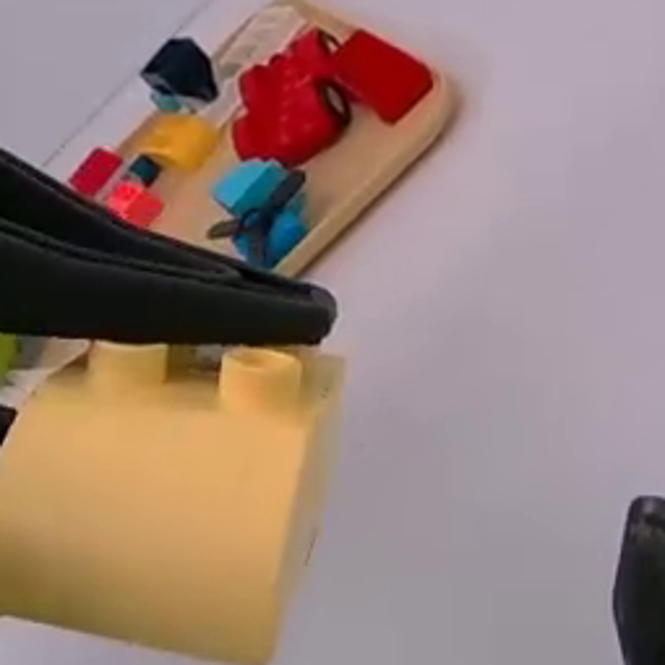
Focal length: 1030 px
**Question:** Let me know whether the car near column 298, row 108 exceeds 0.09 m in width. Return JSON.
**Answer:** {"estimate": false}

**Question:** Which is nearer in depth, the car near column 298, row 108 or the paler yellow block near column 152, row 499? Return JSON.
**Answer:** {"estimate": "paler yellow block"}

